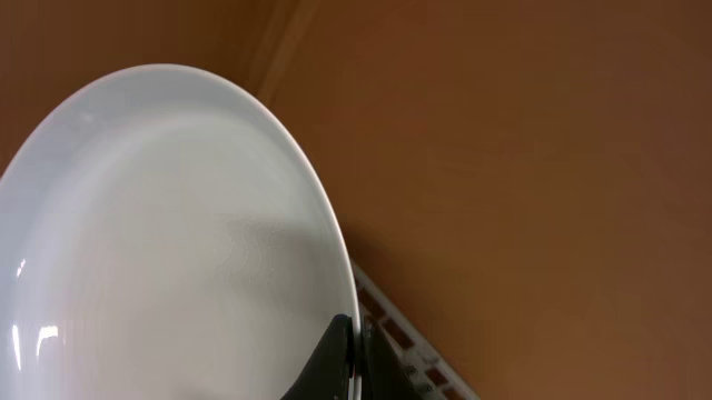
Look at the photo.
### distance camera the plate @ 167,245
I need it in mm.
131 mm

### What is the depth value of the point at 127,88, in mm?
116 mm

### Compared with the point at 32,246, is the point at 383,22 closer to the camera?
no

